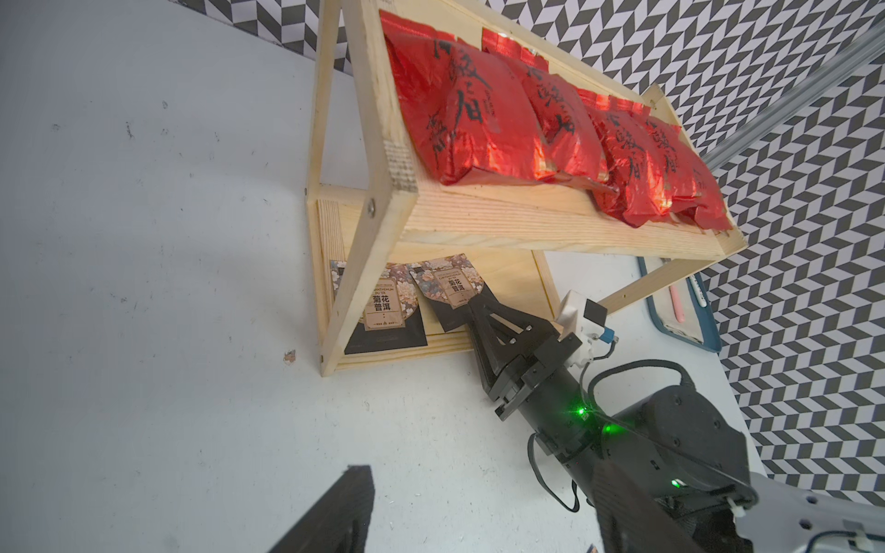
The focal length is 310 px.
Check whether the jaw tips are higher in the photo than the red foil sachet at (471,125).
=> No.
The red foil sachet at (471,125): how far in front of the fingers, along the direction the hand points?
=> About 2.7 inches.
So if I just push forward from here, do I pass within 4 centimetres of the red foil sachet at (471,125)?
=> No.
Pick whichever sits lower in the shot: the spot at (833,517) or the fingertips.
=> The spot at (833,517).
